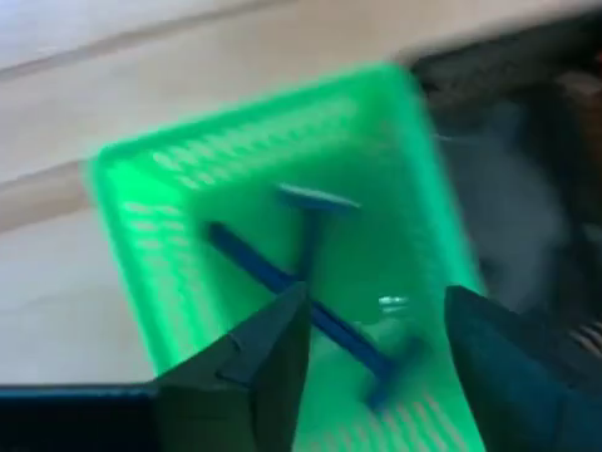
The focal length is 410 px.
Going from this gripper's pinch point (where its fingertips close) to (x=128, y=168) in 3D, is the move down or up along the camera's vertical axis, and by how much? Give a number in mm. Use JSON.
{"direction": "up", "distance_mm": 40}

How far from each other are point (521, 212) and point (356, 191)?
0.087 metres

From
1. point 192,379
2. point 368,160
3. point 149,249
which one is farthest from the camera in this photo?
point 368,160

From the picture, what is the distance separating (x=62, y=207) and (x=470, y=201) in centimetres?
19.6

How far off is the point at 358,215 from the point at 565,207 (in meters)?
0.111

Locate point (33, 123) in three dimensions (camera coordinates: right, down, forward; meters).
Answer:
(-0.124, -0.047, 0.201)

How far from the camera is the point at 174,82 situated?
0.664ft

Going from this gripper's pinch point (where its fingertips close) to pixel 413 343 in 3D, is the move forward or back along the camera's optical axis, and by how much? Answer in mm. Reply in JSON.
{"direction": "forward", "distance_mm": 73}

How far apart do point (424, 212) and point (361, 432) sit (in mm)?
109

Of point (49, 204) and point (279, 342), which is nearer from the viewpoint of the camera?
point (279, 342)

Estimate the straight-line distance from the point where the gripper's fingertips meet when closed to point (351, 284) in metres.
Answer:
0.088

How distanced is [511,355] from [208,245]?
14.7cm

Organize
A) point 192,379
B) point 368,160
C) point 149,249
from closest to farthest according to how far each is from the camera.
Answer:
point 192,379 < point 149,249 < point 368,160

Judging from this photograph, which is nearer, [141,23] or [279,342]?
[279,342]

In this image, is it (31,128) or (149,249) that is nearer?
(149,249)

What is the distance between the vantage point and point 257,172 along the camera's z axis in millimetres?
192

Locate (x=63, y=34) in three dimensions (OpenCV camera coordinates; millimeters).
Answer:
(-113, -92, 207)

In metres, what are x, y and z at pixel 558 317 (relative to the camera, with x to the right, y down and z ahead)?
(0.134, 0.047, 0.197)

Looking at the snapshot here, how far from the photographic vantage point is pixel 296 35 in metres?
0.204

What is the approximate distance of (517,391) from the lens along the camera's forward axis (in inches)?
2.65

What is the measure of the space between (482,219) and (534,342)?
14.3 centimetres

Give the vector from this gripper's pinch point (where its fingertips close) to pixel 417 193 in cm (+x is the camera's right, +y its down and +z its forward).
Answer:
(2.3, -3.2, 4.3)

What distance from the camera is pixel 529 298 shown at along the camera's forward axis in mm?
198

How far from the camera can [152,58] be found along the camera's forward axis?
20.4cm

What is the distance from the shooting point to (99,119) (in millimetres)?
201

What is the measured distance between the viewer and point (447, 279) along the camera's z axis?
15.0 centimetres

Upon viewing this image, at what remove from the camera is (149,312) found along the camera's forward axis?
0.141 m
